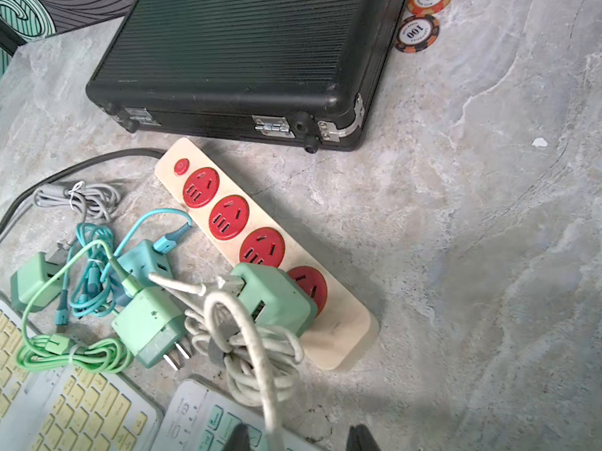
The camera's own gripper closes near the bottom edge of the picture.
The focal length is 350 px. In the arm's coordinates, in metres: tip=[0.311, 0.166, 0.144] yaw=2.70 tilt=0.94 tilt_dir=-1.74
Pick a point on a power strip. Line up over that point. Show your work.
Power strip: at (245, 233)
Spot straight below the gripper: (374, 430)
Gap right in the image ≈ -0.082 m
Gap up in the image ≈ 0.127 m
Image right, in the arm's axes = (cos(yaw), sin(yaw)) = (cos(2.70), sin(2.70)) = (-0.904, 0.427)
Image up, in the arm's axes = (-sin(yaw), cos(yaw)) = (-0.427, -0.904)
Move = gap right * image right + gap up * image up = -0.082 * (-0.904, 0.427) + 0.127 * (-0.427, -0.904) = (0.020, -0.150) m
Goal = tip + move = (0.311, 0.166) + (0.020, -0.150) = (0.331, 0.016) m
Length of the move = sqrt(0.020^2 + (-0.150)^2) = 0.151 m
Already lined up (within 0.02 m)? 0.151 >= 0.02, so no
